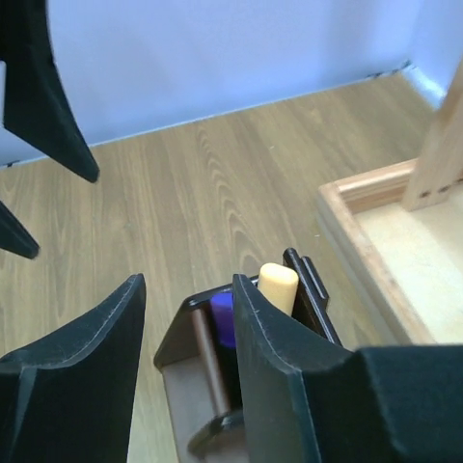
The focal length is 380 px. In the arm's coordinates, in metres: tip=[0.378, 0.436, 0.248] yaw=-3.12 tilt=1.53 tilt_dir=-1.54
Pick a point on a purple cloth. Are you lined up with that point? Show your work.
Purple cloth: pixel (221, 303)
Where the gripper would land if it went straight down: (211, 367)
Error right in the image ≈ 0.009 m
Error up in the image ≈ 0.034 m
Image right, in the arm's axes = (cos(yaw), sin(yaw)) = (cos(-3.12), sin(-3.12)) = (-1.000, -0.022)
Image up, in the arm's axes = (-sin(yaw), cos(yaw)) = (0.022, -1.000)
Move = error right × image right + error up × image up = 0.009 × (-1.000, -0.022) + 0.034 × (0.022, -1.000) = (-0.008, -0.034) m
Target = tip + move = (0.378, 0.436) + (-0.008, -0.034) = (0.370, 0.402) m
Distance to move = √((-0.008)² + (-0.034)²) = 0.035 m
Lined up (within 0.02 m)? 0.035 ≥ 0.02, so no
